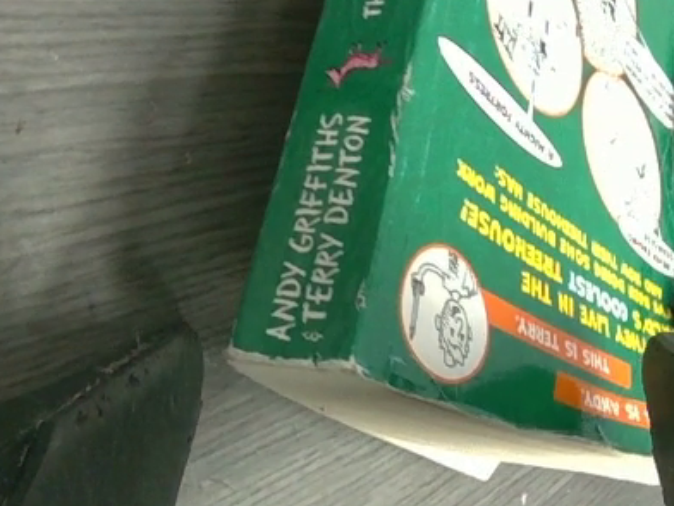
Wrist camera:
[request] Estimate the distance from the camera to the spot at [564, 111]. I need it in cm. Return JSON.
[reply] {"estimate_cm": 16.2}
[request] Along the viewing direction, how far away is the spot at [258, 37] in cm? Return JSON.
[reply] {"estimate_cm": 16.5}
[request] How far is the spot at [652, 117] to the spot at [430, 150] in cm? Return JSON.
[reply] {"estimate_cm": 10.0}
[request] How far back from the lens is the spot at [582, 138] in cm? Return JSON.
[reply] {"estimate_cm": 16.6}
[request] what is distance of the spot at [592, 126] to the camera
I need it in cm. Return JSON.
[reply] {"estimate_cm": 17.1}
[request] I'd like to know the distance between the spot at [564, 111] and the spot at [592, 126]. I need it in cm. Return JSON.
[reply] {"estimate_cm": 1.3}
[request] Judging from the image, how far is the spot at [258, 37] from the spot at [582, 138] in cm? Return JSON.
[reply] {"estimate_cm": 7.6}
